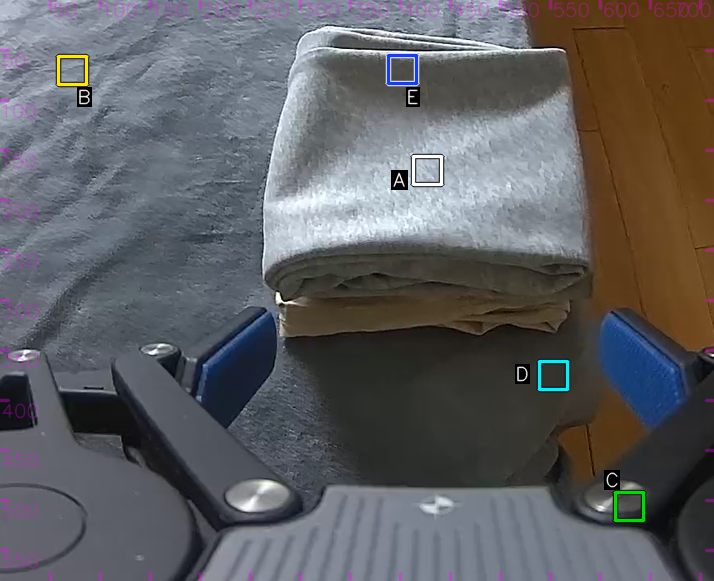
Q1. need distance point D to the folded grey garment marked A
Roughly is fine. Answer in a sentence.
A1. The distance separating point D and the folded grey garment marked A is roughly 7 inches.

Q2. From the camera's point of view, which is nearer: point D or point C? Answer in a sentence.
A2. Between point D and point C, the lens is nearest to point C.

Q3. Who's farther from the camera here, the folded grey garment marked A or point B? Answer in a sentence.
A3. Given the folded grey garment marked A and point B, the farther one from the lens is point B.

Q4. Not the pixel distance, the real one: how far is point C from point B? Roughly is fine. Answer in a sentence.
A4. Measured point to point, point C and point B are 27 inches apart.

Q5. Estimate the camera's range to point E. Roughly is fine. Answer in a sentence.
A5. The z-distance from the camera to point E is 17 inches.

